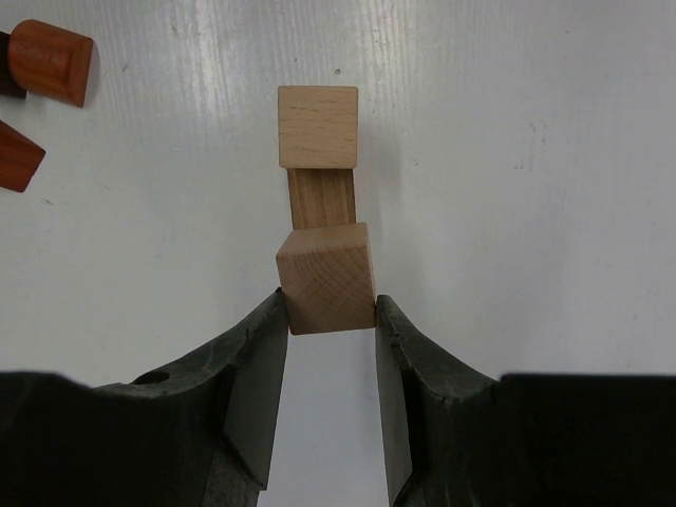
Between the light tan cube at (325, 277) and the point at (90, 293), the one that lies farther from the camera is the point at (90, 293).
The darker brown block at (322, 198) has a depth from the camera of 189 millimetres.
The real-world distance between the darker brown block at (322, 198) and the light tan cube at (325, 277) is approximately 63 millimetres.
